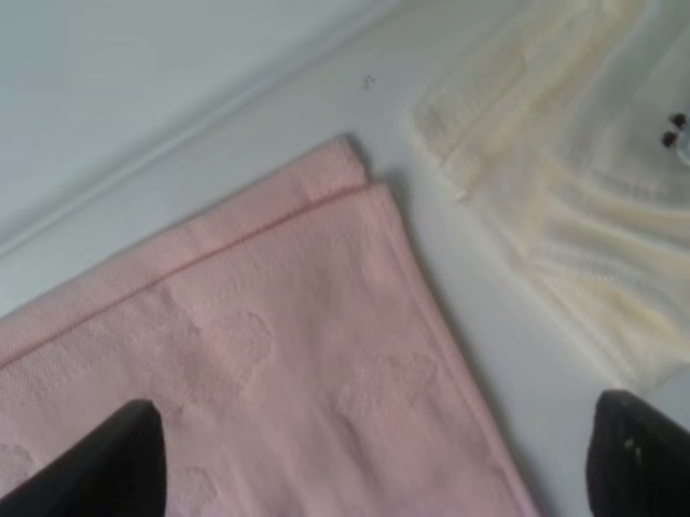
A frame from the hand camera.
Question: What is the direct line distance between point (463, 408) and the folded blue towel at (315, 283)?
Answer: no folded blue towel in view

Question: What distance separates the cream towel at (571, 206) from the camera?
Answer: 0.224 m

Question: Roughly how far is point (672, 149) from point (247, 489) in the actual scene?
Answer: 0.186 m

